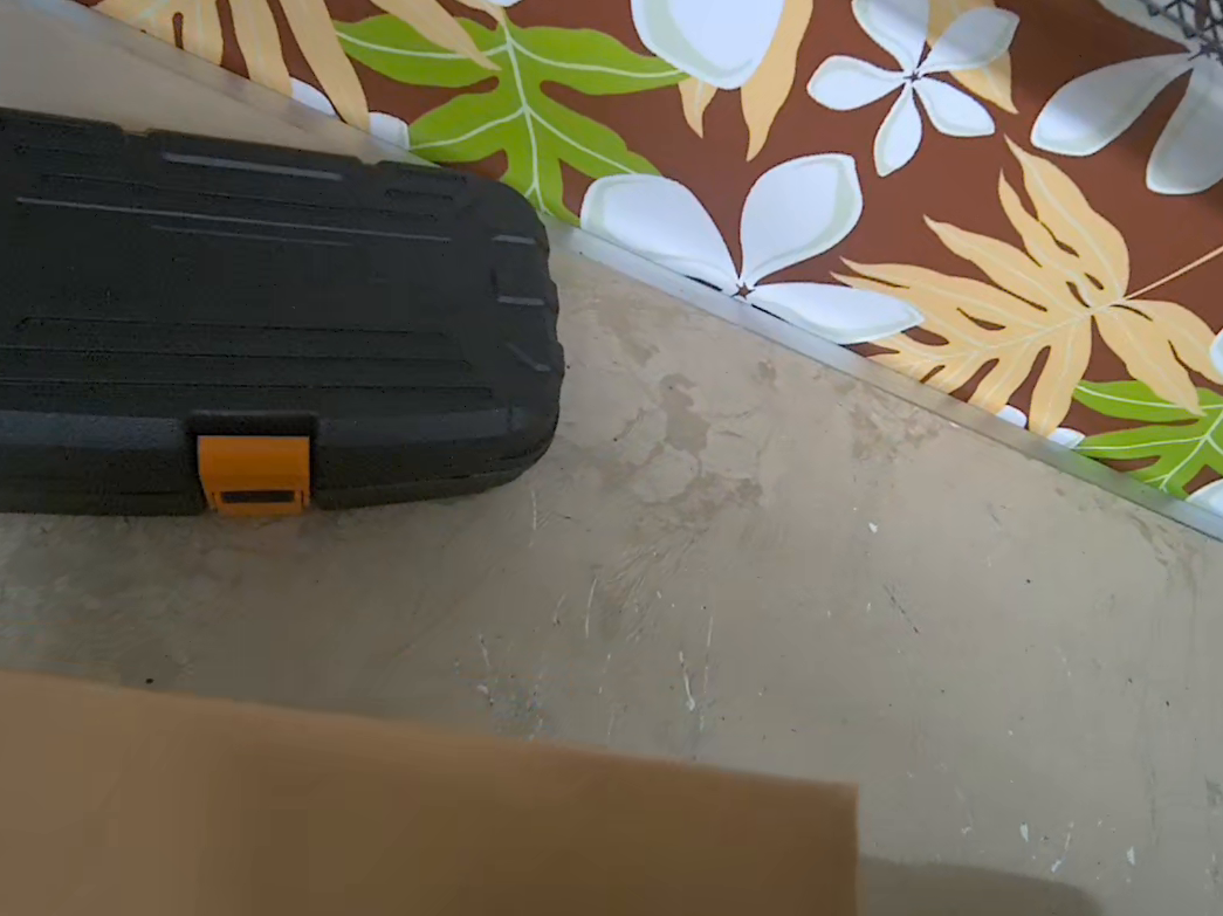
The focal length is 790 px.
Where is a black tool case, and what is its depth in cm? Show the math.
Pixel: (124, 324)
Edge pixels: (169, 512), (219, 140)
Span in pixels = sqrt((219 - 169)^2 + (512 - 140)^2) = 375 px
Physical span: about 13.8 cm
Depth = focal length * physical span / span in pixels = 790 * 13.8 / 375 = 29.1 cm
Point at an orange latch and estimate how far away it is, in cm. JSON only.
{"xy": [249, 470], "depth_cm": 28.5}
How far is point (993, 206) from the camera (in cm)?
43.6
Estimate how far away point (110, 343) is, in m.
0.27
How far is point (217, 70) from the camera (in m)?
0.43
